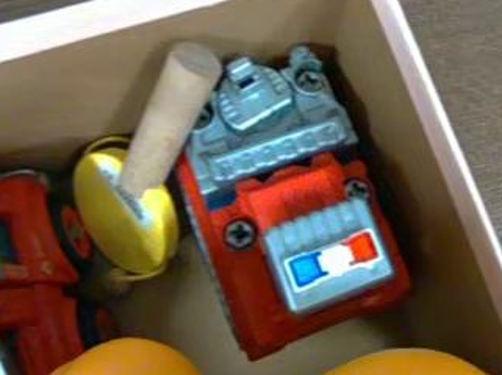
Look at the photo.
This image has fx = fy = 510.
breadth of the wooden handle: 1.4 cm
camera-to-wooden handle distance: 14.4 cm
